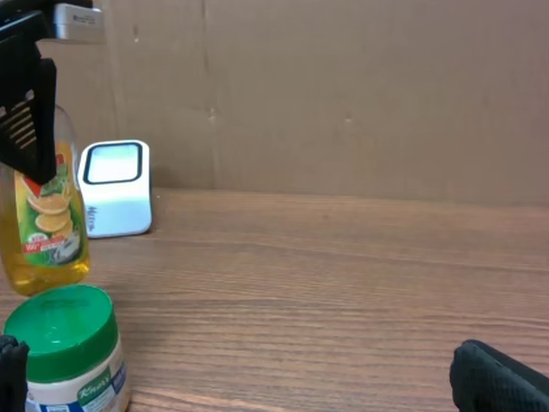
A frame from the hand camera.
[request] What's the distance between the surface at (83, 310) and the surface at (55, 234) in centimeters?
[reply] Around 6.4 cm
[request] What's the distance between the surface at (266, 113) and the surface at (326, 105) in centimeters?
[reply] Around 8.4 cm
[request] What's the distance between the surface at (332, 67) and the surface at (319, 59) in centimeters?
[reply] Around 2.0 cm
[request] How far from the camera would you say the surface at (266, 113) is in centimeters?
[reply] Around 59.7 cm
